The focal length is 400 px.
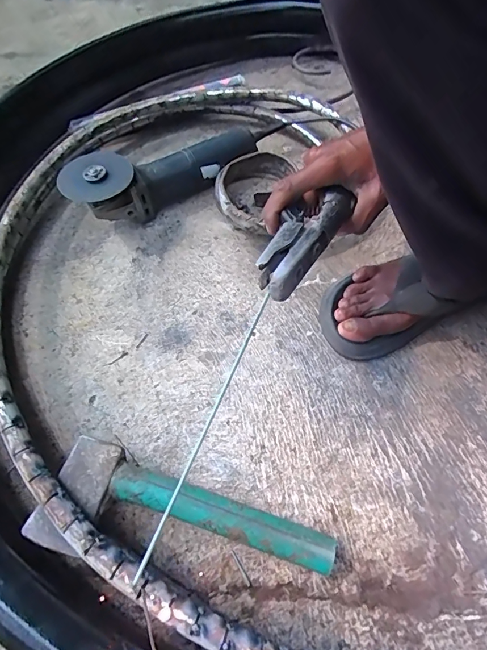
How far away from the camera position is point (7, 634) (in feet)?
0.919

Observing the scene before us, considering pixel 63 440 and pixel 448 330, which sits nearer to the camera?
pixel 63 440

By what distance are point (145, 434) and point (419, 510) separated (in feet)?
0.953

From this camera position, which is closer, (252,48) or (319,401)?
(319,401)

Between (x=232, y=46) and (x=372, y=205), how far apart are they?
0.582 m

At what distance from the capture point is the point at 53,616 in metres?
0.285

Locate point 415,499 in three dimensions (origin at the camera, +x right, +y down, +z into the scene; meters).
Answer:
(0.170, 0.172, 0.398)

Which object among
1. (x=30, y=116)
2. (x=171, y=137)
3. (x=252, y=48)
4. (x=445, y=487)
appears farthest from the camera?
(x=252, y=48)

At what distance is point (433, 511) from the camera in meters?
0.392

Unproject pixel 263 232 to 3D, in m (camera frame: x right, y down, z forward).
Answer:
(0.026, -0.120, 0.519)

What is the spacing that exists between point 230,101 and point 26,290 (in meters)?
0.439

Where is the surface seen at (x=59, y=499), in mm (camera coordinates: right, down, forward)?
(-155, 147, 339)

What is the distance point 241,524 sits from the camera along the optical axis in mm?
359

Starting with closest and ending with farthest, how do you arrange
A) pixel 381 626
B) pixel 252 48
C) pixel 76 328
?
pixel 381 626, pixel 76 328, pixel 252 48

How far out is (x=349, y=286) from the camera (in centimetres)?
49.2

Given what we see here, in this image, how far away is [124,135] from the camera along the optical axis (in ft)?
2.223

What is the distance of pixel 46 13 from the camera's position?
904 mm

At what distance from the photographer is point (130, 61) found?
0.697m

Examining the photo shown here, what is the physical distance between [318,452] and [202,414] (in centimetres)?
13.2

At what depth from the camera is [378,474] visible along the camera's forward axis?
41.3cm

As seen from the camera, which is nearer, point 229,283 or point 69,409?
point 69,409

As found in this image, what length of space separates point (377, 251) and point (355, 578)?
39.0 cm

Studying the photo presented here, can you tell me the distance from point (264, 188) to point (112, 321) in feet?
1.022
